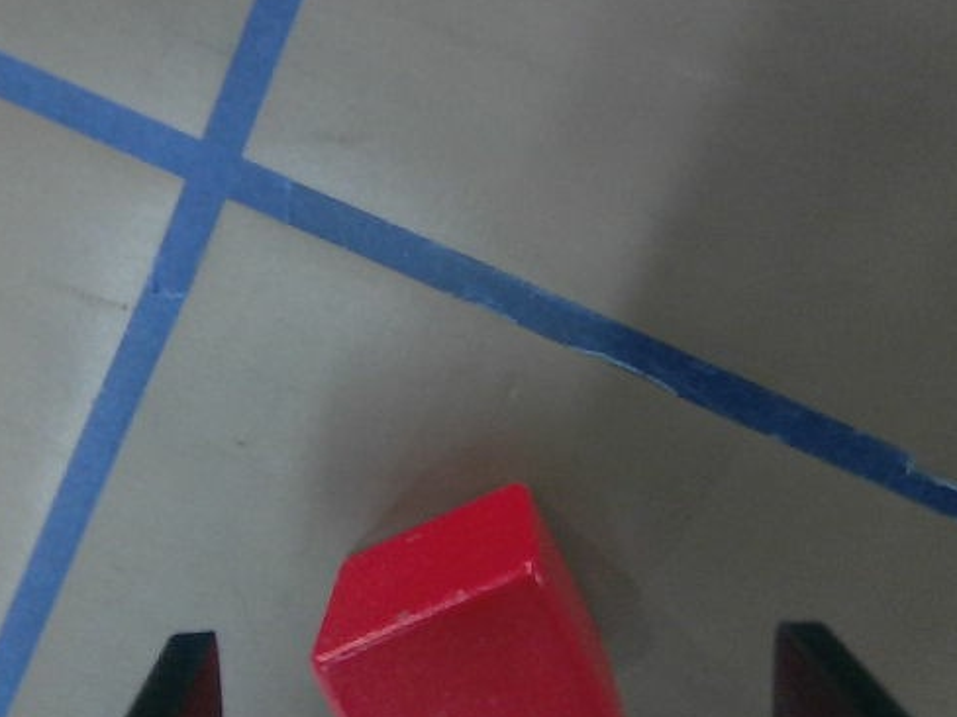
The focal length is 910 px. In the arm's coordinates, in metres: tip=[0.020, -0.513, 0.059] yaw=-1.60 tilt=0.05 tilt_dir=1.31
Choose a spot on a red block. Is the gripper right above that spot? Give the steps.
Red block: pixel (475, 665)
Where the gripper would land: (488, 619)
Gap right in the picture ≈ -0.003 m
Gap up in the picture ≈ -0.009 m
Picture right, in the arm's axes = (cos(yaw), sin(yaw)) = (cos(-1.60), sin(-1.60)) = (-0.029, -1.000)
Picture up, in the arm's axes = (-sin(yaw), cos(yaw)) = (1.000, -0.029)
Move = gap right × picture right + gap up × picture up = -0.003 × (-0.029, -1.000) + (-0.009) × (1.000, -0.029) = (-0.009, 0.003) m
New position = tip + move = (0.020, -0.513) + (-0.009, 0.003) = (0.011, -0.510) m
Distance to move = √((-0.009)² + 0.003²) = 0.009 m
Lined up (within 0.02 m)? 0.009 < 0.02, so yes
